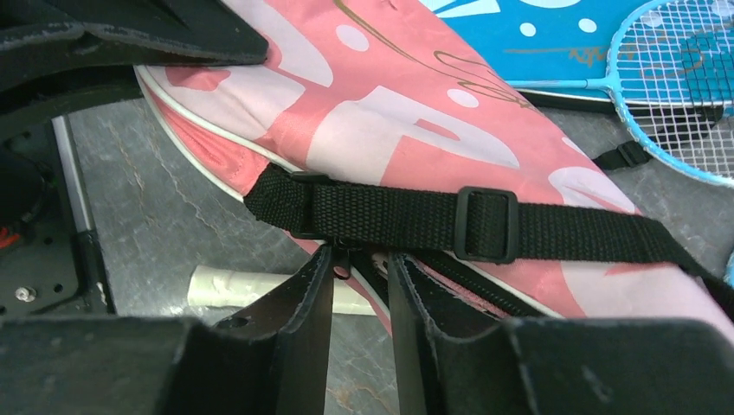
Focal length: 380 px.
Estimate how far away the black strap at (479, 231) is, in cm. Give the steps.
Real span ≈ 2.4 cm
Edges: (476, 259), (484, 188)
Span in pixels = √((484 − 476)² + (259 − 188)²) = 71 px
Depth = focal length × real span / span in pixels = 380 × 2.4 / 71 = 12.8 cm
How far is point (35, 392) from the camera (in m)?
0.030
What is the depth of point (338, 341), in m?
0.283
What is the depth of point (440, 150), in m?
0.139
